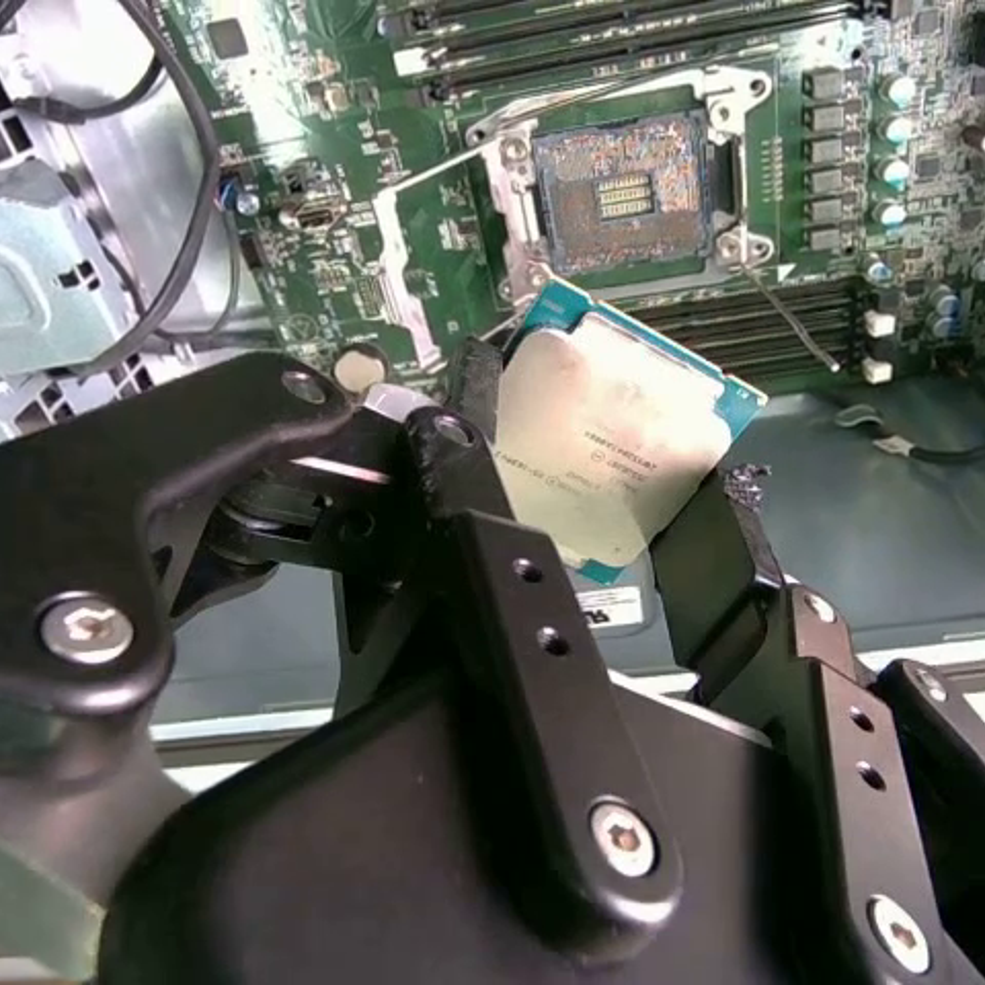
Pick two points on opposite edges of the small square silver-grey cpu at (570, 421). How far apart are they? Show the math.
Physical size ~ 4.2 cm
Endpoints: (501, 380), (691, 494)
Size in the image = sqrt((691 - 501)**2 + (494 - 380)**2) = 222 px
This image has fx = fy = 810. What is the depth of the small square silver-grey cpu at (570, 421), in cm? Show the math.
Distance from the camera = focal length * physical size / size in the image = 810 * 4.2 / 222 = 15.3 cm
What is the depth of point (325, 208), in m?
0.291
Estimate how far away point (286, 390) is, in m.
0.101
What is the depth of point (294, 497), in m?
0.105
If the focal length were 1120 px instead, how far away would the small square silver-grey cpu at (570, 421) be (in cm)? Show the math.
Distance from the camera = focal length * physical size / size in the image = 1120 * 4.2 / 222 = 21.2 cm
